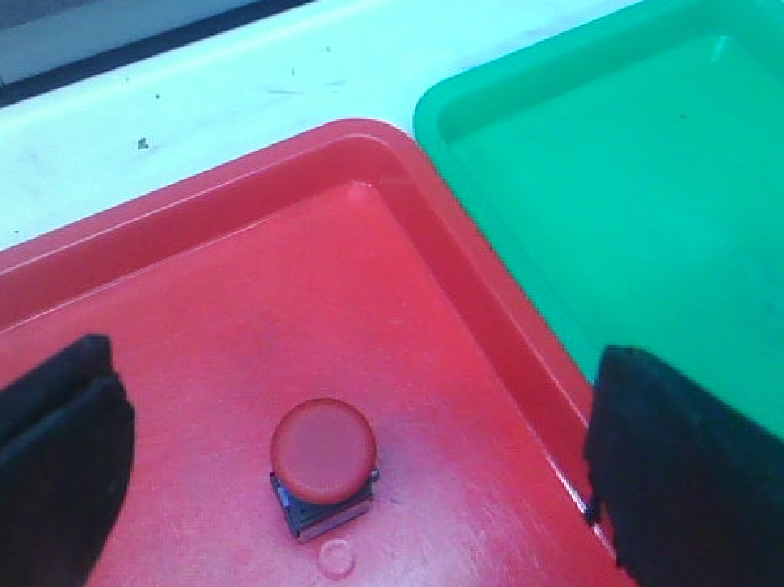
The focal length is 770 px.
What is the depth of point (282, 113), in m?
0.456
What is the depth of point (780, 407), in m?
0.371
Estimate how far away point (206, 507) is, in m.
0.336
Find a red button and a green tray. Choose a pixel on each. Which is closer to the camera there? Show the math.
Red button: pixel (322, 441), depth: about 27.8 cm
Green tray: pixel (660, 164), depth: about 44.5 cm
Comparison: 27.8 < 44.5
Closer: red button
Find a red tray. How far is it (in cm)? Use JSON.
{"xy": [311, 269], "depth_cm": 40.0}
